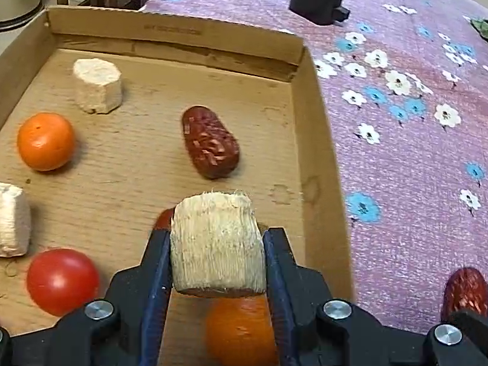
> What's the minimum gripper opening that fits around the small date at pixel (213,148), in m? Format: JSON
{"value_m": 0.025}
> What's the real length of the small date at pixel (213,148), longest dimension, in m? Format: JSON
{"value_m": 0.044}
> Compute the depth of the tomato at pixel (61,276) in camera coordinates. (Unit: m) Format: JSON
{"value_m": 0.131}
